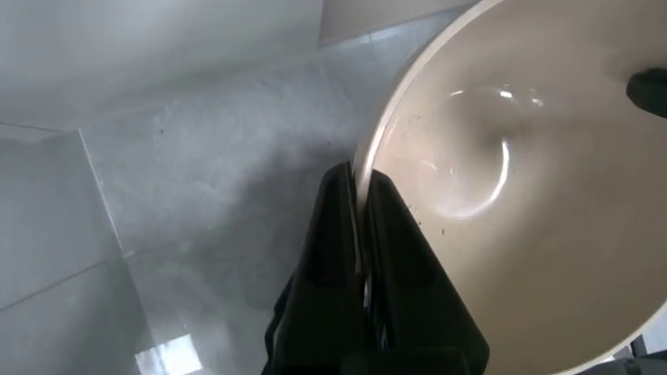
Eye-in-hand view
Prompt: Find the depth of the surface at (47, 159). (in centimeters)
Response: 54.6 centimeters.

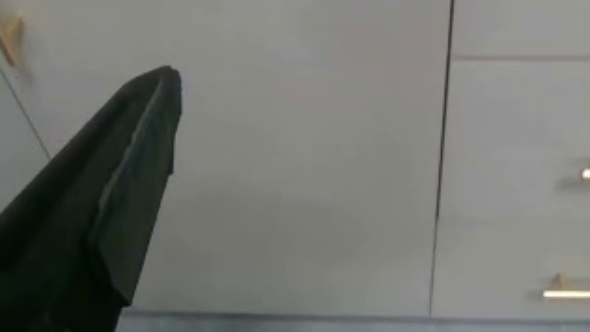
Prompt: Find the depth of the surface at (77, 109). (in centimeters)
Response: 59.9 centimeters.

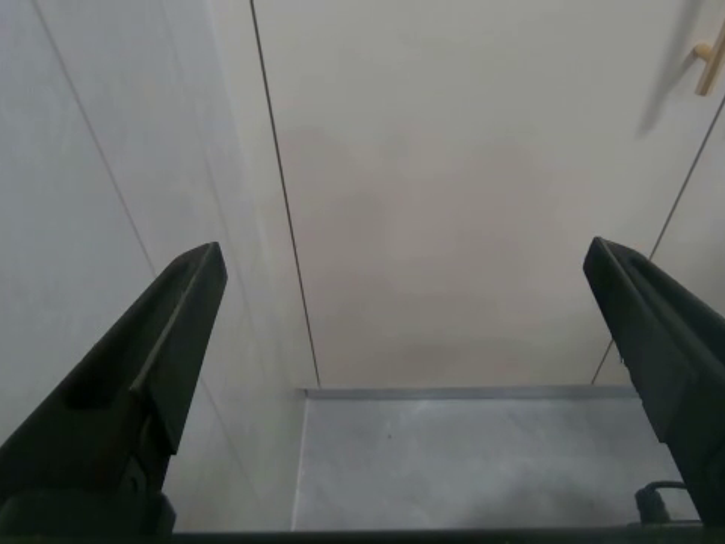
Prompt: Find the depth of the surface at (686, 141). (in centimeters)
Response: 43.8 centimeters.

